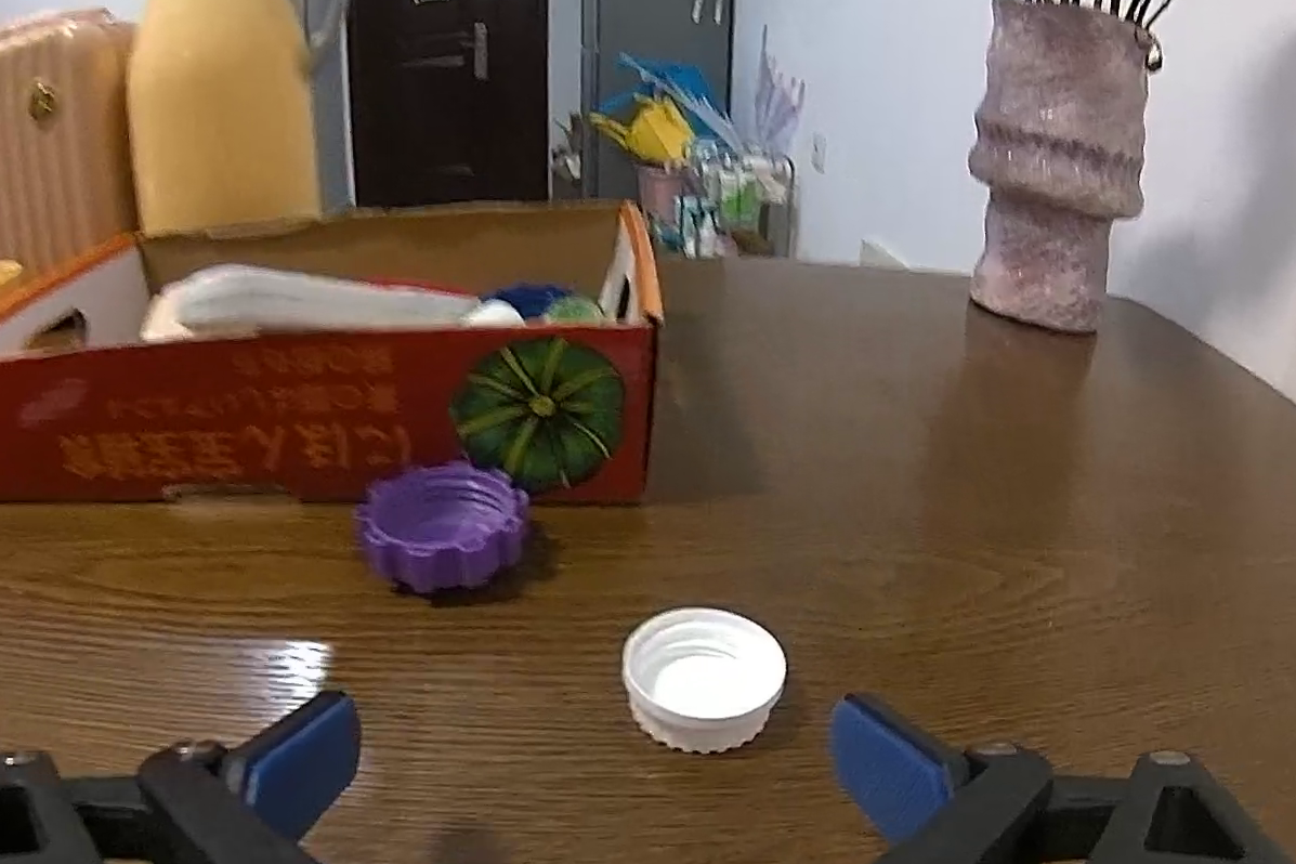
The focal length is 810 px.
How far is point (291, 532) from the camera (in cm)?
27.6
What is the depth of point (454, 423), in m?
0.273
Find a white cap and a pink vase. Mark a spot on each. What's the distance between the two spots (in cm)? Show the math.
White cap: at (703, 676), depth ≈ 20.1 cm
Pink vase: at (1058, 153), depth ≈ 44.0 cm
Difference in the image plane ≈ 40.0 cm
Depth difference = 44.0 − 20.1 = 23.9 cm
Straight-line distance = √(difference in the image plane² + depth difference²) = √(40.0² + 23.9²) = 46.6 cm
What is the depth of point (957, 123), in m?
1.043
